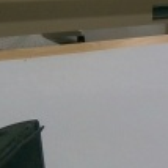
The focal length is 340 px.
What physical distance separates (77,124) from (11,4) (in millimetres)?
1239

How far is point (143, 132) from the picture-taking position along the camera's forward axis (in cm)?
27.6

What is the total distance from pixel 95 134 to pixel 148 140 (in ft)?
0.144

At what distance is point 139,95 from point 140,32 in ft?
4.395

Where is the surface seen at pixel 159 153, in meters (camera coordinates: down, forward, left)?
(0.052, 0.249, -0.056)

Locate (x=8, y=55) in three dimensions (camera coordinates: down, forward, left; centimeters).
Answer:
(-3.7, 50.5, 9.7)

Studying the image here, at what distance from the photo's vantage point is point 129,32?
163.1 centimetres

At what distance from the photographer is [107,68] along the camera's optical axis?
0.402m

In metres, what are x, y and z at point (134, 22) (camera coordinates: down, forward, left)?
(-0.284, 1.595, -0.235)

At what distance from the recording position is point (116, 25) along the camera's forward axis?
1587 millimetres

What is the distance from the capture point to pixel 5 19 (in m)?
1.478

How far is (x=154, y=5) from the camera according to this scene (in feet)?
5.181

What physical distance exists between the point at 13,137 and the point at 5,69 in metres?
0.329

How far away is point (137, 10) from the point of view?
1.574 meters

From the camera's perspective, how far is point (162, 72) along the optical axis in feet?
1.258

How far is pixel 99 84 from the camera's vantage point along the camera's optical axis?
14.39 inches
